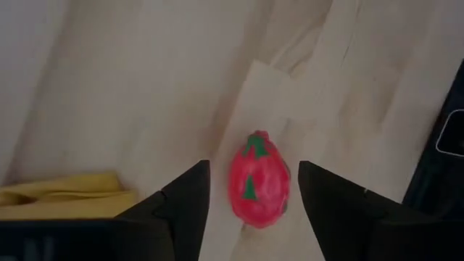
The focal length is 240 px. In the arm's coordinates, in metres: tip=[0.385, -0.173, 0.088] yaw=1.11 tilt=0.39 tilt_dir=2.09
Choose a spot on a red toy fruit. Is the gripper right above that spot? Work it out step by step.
Red toy fruit: at (259, 173)
Spot straight below the gripper: (221, 152)
Offset right in the picture ≈ 0.019 m
Offset up in the picture ≈ -0.011 m
Picture right, in the arm's axes = (cos(yaw), sin(yaw)) = (cos(1.11), sin(1.11)) = (0.445, 0.896)
Picture up, in the arm's axes = (-sin(yaw), cos(yaw)) = (-0.896, 0.445)
Move = offset right × picture right + offset up × picture up = 0.019 × (0.445, 0.896) + (-0.011) × (-0.896, 0.445) = (0.018, 0.012) m
New position = tip + move = (0.385, -0.173) + (0.018, 0.012) = (0.403, -0.161) m
Length of the move = √(0.018² + 0.012²) = 0.022 m
Lined up (within 0.02 m)? 0.022 ≥ 0.02, so no
